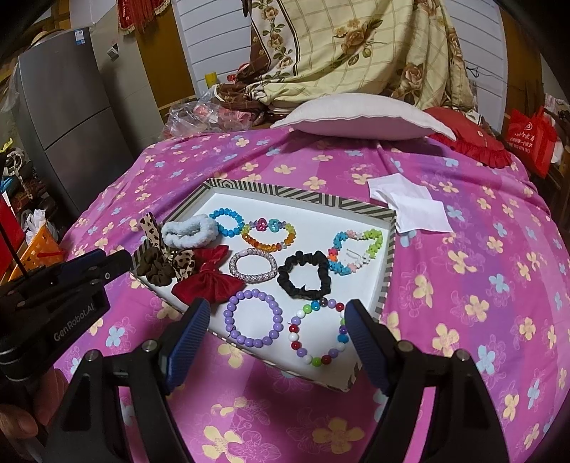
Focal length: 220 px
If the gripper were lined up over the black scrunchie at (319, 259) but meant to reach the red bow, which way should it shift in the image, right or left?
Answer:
left
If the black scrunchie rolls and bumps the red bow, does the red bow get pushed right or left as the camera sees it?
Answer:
left
